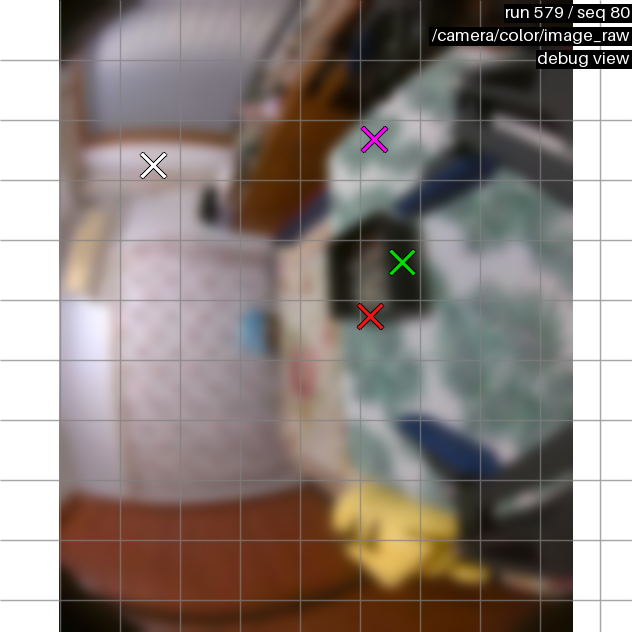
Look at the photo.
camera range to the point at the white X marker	1.518 m
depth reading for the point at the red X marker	0.336 m
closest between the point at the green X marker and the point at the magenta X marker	the point at the green X marker
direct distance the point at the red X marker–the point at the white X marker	2.377 m
